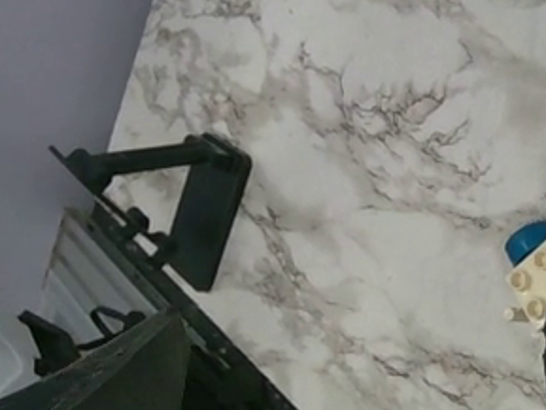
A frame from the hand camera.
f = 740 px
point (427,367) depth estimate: 16.0 inches.
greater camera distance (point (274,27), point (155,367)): Point (274,27).
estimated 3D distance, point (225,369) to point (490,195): 10.4 inches.
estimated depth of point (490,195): 15.3 inches.
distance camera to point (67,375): 4.5 inches.
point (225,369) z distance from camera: 22.2 inches.
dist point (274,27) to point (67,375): 19.0 inches.
